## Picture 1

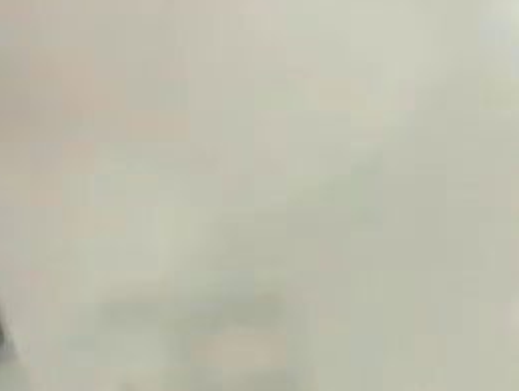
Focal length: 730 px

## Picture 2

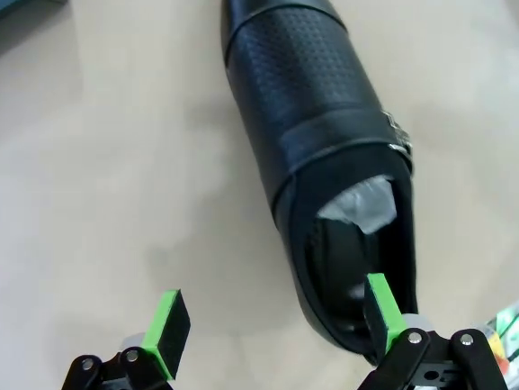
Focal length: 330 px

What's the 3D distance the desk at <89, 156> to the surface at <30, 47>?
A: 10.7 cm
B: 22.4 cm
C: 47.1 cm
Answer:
A: 10.7 cm
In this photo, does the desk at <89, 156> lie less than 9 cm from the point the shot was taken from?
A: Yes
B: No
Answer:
B: No
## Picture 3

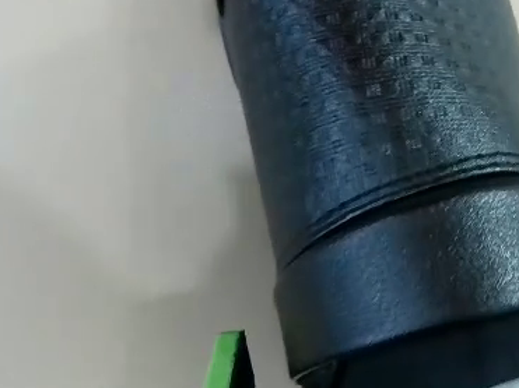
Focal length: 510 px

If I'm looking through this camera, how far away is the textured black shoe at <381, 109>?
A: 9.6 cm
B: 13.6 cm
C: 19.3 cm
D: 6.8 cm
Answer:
A: 9.6 cm
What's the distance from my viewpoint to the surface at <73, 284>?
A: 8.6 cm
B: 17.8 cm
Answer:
B: 17.8 cm
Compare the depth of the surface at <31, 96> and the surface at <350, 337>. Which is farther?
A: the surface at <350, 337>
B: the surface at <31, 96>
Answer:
B: the surface at <31, 96>
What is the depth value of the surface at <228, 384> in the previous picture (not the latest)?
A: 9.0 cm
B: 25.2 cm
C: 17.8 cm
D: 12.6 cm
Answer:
B: 25.2 cm
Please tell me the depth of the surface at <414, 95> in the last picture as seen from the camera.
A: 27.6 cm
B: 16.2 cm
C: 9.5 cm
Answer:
C: 9.5 cm
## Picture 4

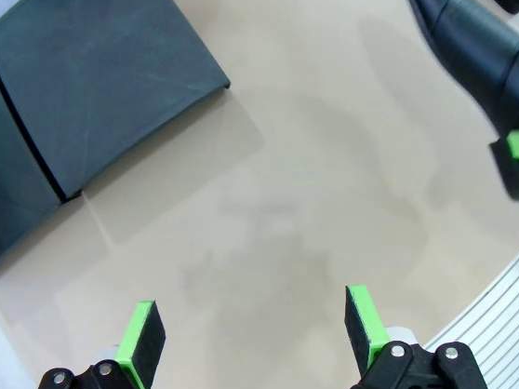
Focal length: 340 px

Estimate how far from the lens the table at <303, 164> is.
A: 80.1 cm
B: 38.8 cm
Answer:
B: 38.8 cm
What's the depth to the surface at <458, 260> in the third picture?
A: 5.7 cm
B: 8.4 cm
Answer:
B: 8.4 cm
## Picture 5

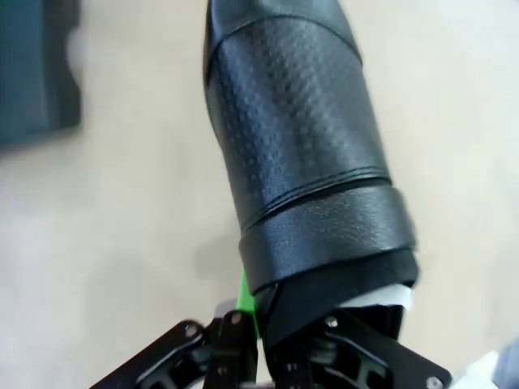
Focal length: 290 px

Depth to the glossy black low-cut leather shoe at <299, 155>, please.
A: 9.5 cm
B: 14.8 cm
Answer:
A: 9.5 cm
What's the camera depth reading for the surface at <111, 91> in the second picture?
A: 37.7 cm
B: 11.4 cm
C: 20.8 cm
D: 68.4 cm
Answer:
C: 20.8 cm
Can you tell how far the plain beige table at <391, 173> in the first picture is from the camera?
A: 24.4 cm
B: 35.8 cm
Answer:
B: 35.8 cm
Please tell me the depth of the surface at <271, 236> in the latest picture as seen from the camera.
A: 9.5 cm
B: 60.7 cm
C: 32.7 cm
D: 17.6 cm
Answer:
A: 9.5 cm
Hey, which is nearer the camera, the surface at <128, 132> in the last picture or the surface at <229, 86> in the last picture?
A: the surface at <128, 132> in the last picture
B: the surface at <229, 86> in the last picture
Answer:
B: the surface at <229, 86> in the last picture
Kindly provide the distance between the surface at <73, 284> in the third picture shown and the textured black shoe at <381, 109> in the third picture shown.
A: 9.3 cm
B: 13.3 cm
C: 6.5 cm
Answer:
B: 13.3 cm
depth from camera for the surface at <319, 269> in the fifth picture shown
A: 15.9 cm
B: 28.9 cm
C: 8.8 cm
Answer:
C: 8.8 cm
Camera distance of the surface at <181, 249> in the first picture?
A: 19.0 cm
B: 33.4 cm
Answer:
B: 33.4 cm
